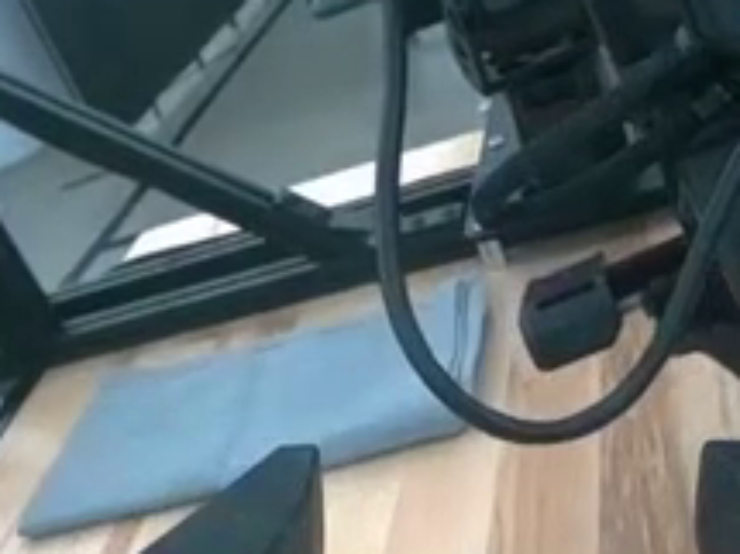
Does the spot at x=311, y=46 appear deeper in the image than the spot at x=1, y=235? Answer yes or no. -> yes
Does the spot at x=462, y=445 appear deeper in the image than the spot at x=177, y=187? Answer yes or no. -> no
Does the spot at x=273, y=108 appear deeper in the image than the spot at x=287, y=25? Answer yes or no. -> no
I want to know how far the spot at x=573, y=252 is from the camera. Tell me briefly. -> It's roughly 58.3 cm from the lens.
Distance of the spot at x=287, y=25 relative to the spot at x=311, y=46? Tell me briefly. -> approx 51.6 cm
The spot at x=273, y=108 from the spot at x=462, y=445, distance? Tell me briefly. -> About 317.7 cm, straight-line.
